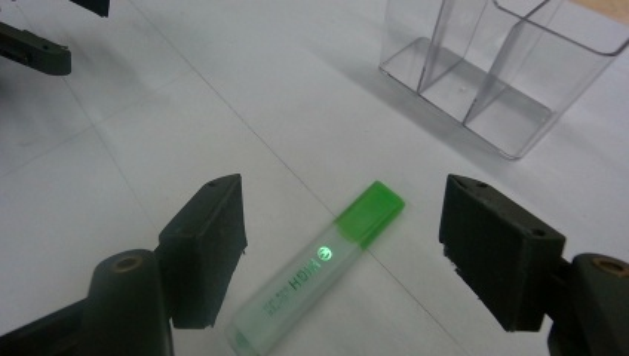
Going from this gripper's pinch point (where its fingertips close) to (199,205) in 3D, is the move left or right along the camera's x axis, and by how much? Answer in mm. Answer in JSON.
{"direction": "left", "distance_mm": 37}

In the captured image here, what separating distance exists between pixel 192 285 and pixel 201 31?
295mm

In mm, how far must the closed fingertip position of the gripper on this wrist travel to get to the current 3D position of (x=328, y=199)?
96

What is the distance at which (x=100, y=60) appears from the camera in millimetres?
291

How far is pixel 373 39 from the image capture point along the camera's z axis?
0.282 metres

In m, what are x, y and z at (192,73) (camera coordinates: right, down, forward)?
(-0.104, -0.089, 0.275)

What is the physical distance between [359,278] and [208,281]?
0.416ft

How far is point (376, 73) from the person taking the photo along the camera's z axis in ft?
0.859

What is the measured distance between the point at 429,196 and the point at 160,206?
175 mm

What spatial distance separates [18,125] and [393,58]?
30.4cm

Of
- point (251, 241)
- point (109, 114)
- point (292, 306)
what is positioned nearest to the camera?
point (292, 306)

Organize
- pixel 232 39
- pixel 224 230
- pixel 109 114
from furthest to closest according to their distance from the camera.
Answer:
pixel 232 39 → pixel 109 114 → pixel 224 230

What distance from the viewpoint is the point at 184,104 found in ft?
0.845

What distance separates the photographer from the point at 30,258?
20.0 cm

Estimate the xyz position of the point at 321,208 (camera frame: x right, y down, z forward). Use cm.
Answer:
(0.5, 2.0, 20.6)

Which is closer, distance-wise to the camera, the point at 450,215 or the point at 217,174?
the point at 450,215

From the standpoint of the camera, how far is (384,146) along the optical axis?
8.89 inches

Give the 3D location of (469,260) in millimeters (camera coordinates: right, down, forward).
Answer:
(41, 22, 85)

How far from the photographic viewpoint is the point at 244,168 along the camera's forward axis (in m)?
0.224

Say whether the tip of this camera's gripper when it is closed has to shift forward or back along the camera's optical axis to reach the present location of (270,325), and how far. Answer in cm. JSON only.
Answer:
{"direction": "forward", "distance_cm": 4.7}

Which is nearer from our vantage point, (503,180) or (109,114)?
(503,180)

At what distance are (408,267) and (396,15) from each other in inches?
7.03

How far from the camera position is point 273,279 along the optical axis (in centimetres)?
18.6

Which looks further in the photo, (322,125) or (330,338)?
(322,125)

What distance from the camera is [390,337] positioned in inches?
6.57

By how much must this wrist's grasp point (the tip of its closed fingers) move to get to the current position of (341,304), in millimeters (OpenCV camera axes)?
(6, 63, 64)

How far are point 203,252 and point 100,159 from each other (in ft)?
0.709
